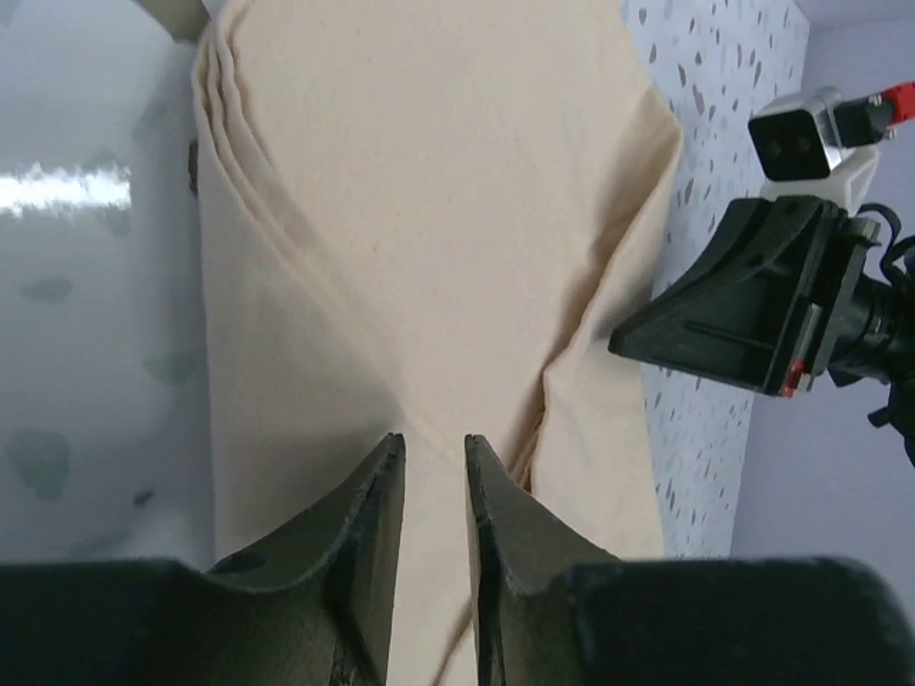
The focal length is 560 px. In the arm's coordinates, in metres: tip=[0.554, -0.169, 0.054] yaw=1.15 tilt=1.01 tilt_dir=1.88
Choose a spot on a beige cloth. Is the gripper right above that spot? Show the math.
Beige cloth: at (436, 179)
Spot straight below the gripper: (361, 413)
Gap right in the image ≈ 0.039 m
Gap up in the image ≈ 0.070 m
Image right, in the arm's axes = (cos(yaw), sin(yaw)) = (cos(1.15), sin(1.15)) = (0.408, 0.913)
Image up, in the arm's axes = (-sin(yaw), cos(yaw)) = (-0.913, 0.408)
Move = gap right × image right + gap up × image up = 0.039 × (0.408, 0.913) + 0.070 × (-0.913, 0.408) = (-0.048, 0.064) m
Target = tip + move = (0.554, -0.169) + (-0.048, 0.064) = (0.506, -0.105) m
Distance to move = √((-0.048)² + 0.064²) = 0.080 m
Lined up (within 0.02 m)? 0.080 ≥ 0.02, so no
